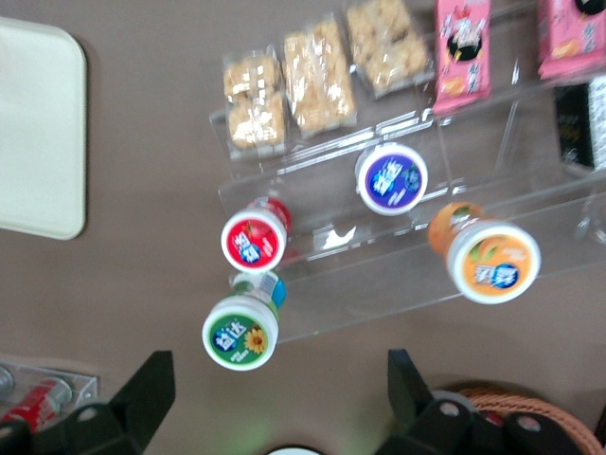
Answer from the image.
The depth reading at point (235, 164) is 46.6 cm.
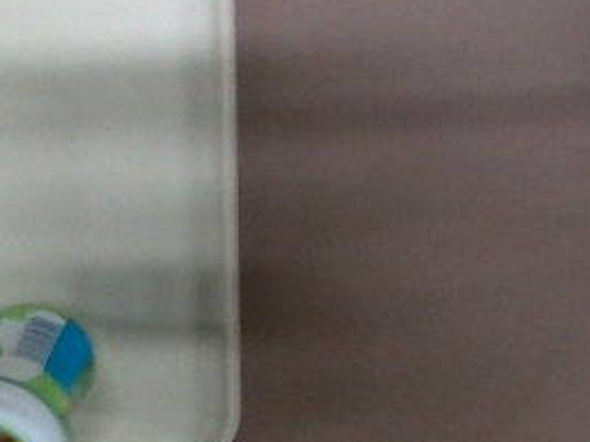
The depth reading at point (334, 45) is 32.4 cm.
